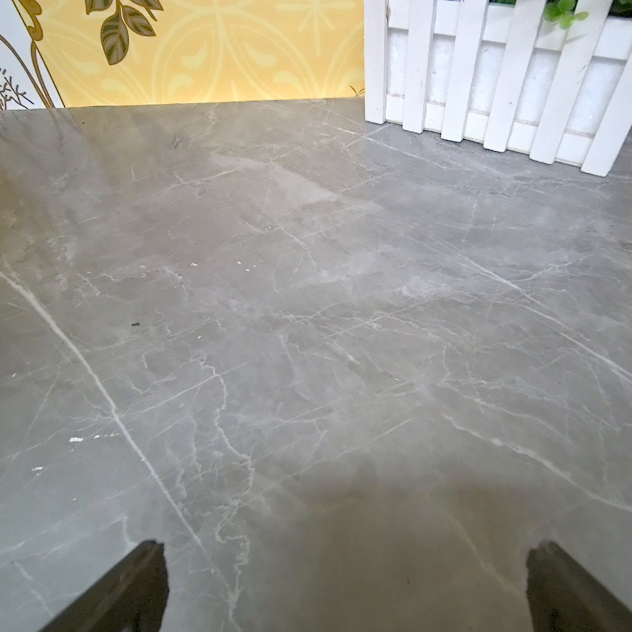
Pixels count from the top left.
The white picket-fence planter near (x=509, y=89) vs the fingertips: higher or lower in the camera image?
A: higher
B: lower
A: higher
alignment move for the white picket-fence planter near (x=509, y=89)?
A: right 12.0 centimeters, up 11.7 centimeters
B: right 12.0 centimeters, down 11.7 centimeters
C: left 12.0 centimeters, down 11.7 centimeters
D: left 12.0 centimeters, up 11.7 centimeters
A: right 12.0 centimeters, up 11.7 centimeters
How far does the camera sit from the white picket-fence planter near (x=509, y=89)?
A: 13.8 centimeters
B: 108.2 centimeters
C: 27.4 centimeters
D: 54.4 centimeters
C: 27.4 centimeters
